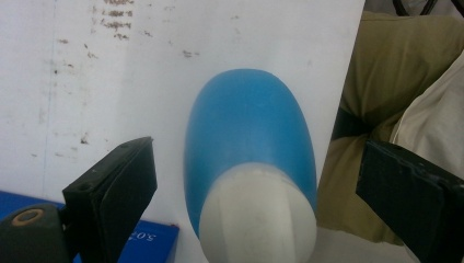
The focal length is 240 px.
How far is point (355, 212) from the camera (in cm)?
38.5
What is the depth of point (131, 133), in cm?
25.2
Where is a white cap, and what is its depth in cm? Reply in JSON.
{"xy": [258, 219], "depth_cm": 5.9}
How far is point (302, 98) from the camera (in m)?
0.246
